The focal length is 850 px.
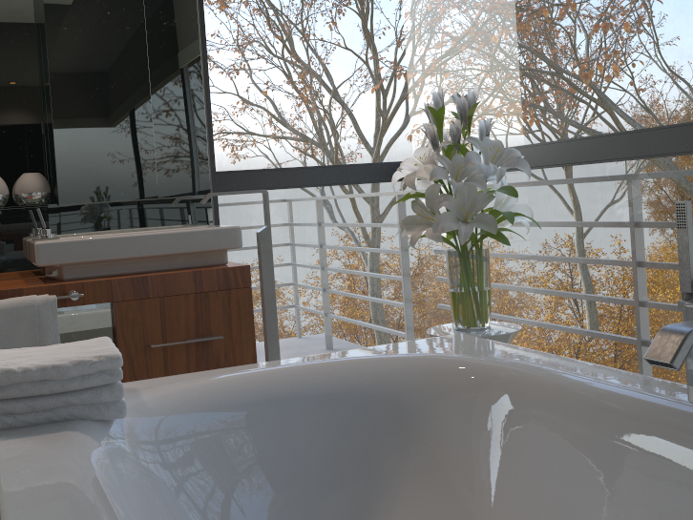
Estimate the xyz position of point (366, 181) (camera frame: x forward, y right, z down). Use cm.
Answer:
(388, 9, -36)

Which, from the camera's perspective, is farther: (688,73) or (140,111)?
(688,73)

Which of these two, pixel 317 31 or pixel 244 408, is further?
pixel 317 31

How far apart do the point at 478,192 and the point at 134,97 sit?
4.84ft

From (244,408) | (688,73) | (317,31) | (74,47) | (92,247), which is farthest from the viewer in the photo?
(317,31)

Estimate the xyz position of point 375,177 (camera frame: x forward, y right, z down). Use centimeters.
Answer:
(390, 13, -38)

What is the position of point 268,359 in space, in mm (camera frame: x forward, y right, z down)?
(3402, -312, 396)

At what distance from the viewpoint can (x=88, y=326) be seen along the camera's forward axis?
2.98 metres

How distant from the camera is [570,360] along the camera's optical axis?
209 centimetres

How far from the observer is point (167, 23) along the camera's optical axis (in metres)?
3.45

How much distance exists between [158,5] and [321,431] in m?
2.08

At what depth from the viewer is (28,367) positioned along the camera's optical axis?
69.4 inches

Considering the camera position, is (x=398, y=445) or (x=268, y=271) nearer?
(x=398, y=445)

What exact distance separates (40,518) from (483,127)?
190 centimetres

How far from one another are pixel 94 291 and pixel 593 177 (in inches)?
182

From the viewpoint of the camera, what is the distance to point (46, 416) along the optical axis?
1780 mm

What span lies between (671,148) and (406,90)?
22.4m

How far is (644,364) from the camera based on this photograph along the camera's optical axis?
6038 mm

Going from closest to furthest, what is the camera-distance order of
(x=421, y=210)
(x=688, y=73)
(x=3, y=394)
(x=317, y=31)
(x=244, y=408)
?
(x=3, y=394) → (x=244, y=408) → (x=421, y=210) → (x=688, y=73) → (x=317, y=31)

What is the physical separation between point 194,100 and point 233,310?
0.96 metres

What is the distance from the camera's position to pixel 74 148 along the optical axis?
3311 millimetres

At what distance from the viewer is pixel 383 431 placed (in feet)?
7.14

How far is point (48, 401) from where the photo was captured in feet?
5.84
